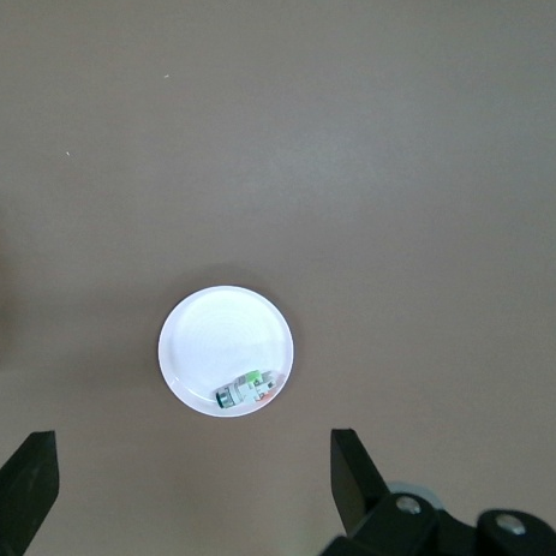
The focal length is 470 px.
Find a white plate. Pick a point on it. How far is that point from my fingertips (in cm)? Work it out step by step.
Where the fingertips would meet: at (194, 438), depth ≈ 16.4 cm
White plate: at (223, 334), depth ≈ 64.4 cm
Forward = object depth − fingertip depth = 64.4 − 16.4 = 48.0 cm
Right of the fingertips ≈ 0.9 cm
Down from the fingertips ≈ 3.0 cm
Straight-line distance = √(forward² + right² + down²) = √(48.0² + 0.9² + 3.0²) = 48.1 cm
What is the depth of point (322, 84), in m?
0.606
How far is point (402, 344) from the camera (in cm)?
64.3
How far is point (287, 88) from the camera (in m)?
0.608
